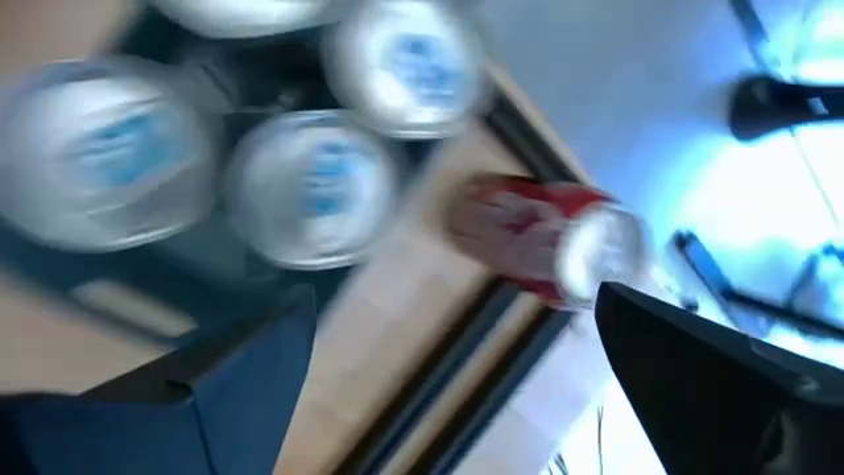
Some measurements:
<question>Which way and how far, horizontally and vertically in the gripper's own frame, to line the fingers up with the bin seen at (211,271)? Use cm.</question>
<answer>left 14.1 and down 5.5</answer>
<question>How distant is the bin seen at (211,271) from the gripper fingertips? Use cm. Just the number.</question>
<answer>20.7</answer>
